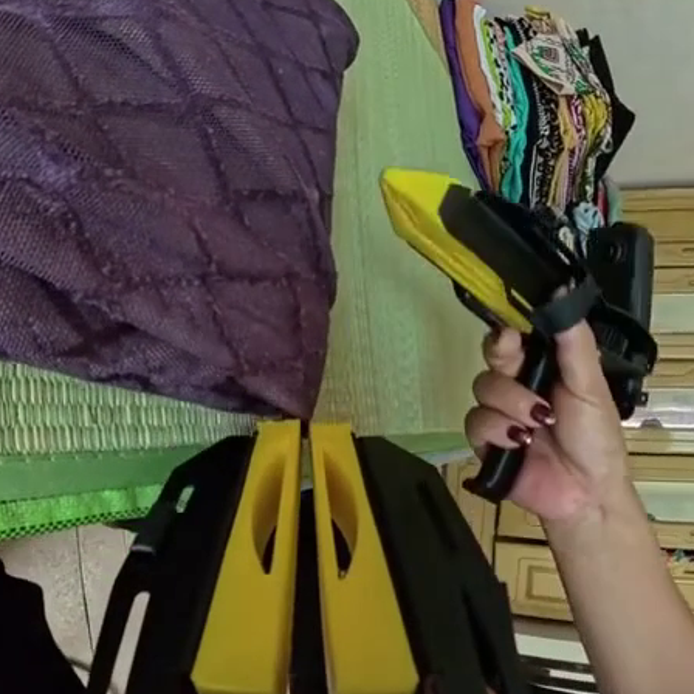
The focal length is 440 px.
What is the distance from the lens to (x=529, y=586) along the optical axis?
2.06 meters

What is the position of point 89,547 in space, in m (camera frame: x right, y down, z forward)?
(-0.633, 0.467, 0.867)

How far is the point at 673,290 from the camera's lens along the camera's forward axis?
1.93 m

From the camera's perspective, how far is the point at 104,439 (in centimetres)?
17.5

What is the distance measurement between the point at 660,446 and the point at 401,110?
2.12m

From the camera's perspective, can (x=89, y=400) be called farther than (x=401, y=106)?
No

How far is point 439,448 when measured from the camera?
60.1cm

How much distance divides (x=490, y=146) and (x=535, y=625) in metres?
2.37

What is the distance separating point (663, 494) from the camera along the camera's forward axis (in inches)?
72.15

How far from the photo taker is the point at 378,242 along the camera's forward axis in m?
0.50

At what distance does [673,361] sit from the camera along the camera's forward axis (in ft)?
6.27

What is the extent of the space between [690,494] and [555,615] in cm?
99.3

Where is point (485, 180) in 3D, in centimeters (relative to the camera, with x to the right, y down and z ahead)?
(39.2, -48.1, 119.1)

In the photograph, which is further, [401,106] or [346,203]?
[401,106]

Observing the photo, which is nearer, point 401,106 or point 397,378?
point 397,378

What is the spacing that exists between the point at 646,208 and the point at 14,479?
8.753 feet

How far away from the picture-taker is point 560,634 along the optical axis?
188.2 cm

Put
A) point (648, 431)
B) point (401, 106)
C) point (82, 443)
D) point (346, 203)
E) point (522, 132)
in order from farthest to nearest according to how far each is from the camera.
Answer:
point (648, 431) > point (522, 132) > point (401, 106) > point (346, 203) > point (82, 443)

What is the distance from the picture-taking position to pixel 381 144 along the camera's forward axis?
565mm

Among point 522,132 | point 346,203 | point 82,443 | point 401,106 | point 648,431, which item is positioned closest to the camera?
point 82,443

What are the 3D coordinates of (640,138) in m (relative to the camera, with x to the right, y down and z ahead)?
(1.351, -1.025, 1.696)

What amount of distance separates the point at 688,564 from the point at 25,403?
261.8 centimetres

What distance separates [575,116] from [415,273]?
0.77 m
